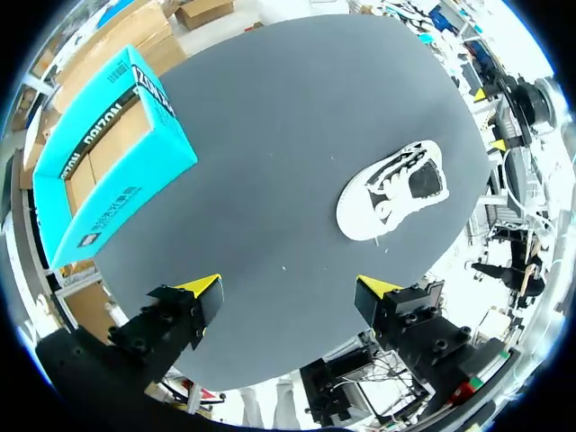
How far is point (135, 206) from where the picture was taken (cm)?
The distance from the camera to point (135, 206) is 24.3 cm.
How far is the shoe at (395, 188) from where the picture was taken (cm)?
The distance from the camera to the shoe at (395, 188) is 24.0 cm.
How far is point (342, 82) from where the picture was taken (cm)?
The distance from the camera to point (342, 82) is 30.4 cm.
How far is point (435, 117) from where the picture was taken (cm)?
The distance from the camera to point (435, 117) is 33.8 cm.
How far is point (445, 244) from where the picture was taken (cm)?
The distance from the camera to point (445, 244) is 35.0 cm.
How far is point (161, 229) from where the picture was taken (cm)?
The distance from the camera to point (161, 229) is 27.1 cm.
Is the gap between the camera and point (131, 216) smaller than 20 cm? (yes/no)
no
